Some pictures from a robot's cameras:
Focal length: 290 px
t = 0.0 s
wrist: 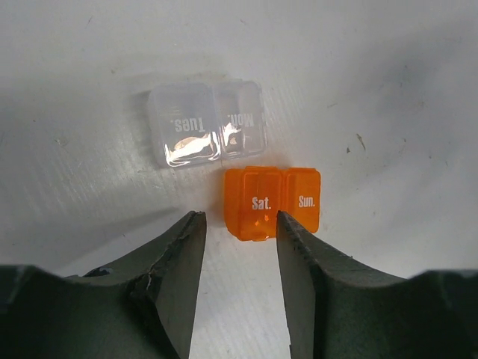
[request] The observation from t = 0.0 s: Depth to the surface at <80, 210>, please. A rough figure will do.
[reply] ~138 millimetres
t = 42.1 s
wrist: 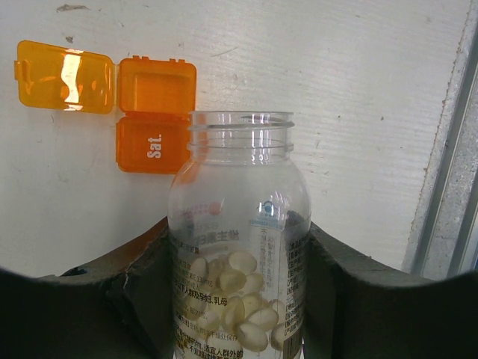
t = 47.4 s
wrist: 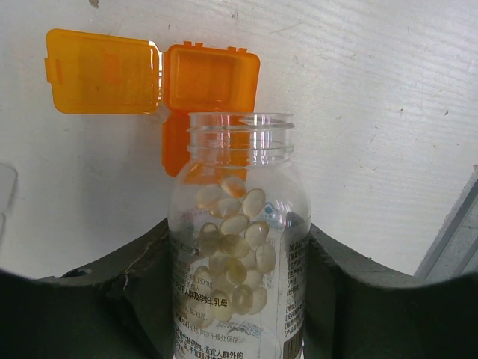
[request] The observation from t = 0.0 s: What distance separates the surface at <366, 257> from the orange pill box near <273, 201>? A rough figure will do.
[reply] ~126 millimetres
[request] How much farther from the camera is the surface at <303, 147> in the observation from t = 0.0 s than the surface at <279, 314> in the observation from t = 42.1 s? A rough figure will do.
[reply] 106 millimetres
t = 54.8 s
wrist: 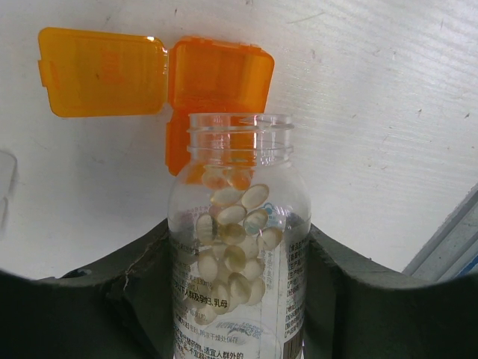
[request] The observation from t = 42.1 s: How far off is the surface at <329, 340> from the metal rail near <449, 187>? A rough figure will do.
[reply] ~176 millimetres
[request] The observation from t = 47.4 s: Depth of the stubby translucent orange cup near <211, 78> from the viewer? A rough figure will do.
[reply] ~123 millimetres
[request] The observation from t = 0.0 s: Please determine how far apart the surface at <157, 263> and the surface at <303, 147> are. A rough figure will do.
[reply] ~145 millimetres
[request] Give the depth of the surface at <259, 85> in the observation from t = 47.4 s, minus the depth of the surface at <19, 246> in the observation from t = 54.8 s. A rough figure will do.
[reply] -29 millimetres
